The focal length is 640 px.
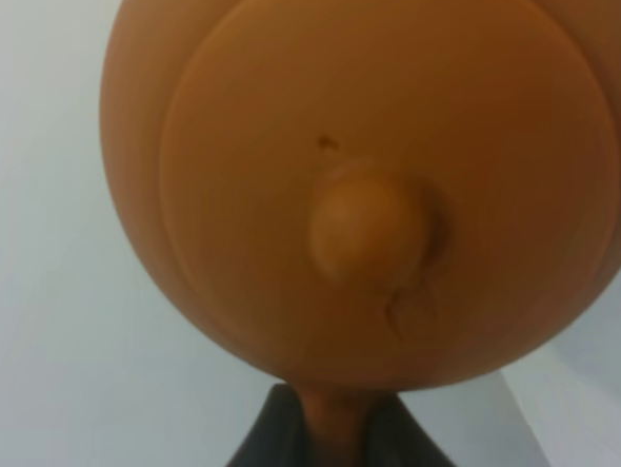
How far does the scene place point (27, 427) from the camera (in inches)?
10.47

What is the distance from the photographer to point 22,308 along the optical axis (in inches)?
10.29

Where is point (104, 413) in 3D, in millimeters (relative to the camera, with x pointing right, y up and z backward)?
(-85, -74, -266)

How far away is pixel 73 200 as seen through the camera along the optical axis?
259 mm

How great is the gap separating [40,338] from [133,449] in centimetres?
5.9

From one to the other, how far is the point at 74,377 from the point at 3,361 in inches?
1.13

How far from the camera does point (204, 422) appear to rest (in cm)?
26.6

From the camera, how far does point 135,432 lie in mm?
266

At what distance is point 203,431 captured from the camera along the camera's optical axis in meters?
0.267

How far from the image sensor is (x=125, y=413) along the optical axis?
26.5 centimetres

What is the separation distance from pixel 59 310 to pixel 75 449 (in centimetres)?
5.8

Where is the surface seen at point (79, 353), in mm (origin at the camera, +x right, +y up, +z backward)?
(-94, -49, -264)

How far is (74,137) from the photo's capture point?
0.257 m

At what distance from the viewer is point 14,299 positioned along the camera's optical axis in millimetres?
261

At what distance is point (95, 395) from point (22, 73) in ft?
0.434

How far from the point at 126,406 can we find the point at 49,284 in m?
0.059

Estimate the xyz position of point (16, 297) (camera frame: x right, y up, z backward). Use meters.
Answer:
(-0.118, -0.026, -0.261)
